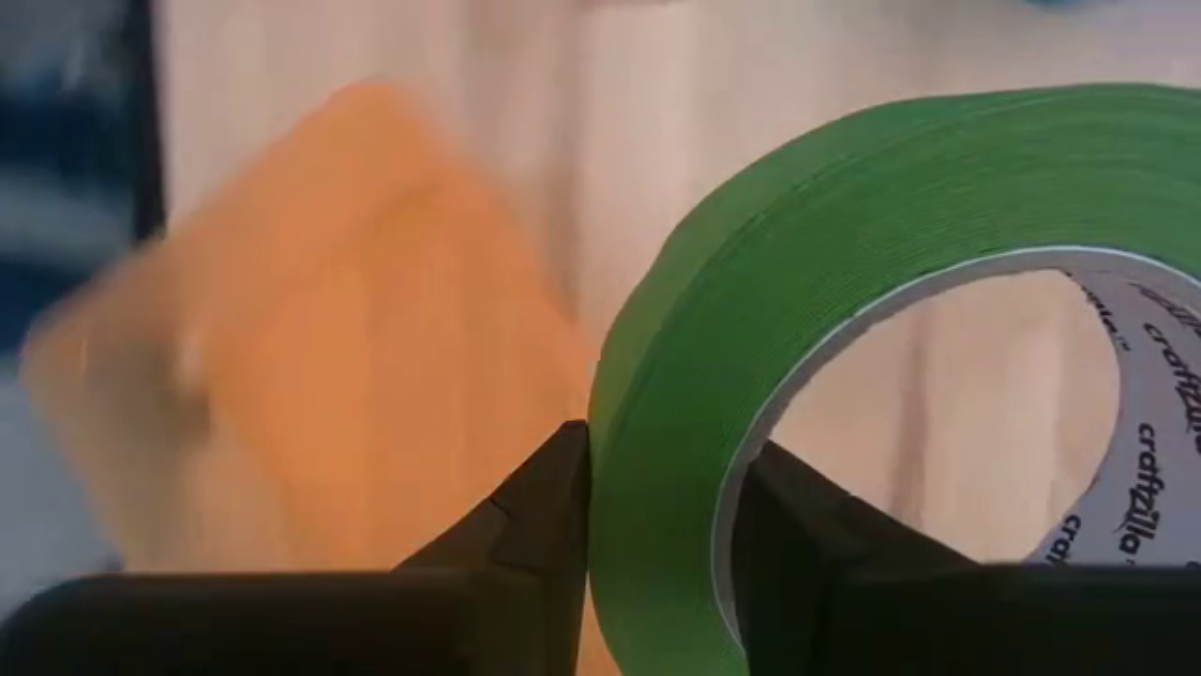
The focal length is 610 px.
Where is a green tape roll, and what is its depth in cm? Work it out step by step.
Location: (935, 194)
Edges: (591, 546), (1146, 86)
Span in pixels = √((1146 - 591)² + (546 - 86)²) = 721 px
Real span ≈ 8.6 cm
Depth = focal length · real span / span in pixels = 610 · 8.6 / 721 = 7.3 cm
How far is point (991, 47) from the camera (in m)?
0.216
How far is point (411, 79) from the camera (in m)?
0.256
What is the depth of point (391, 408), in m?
0.269
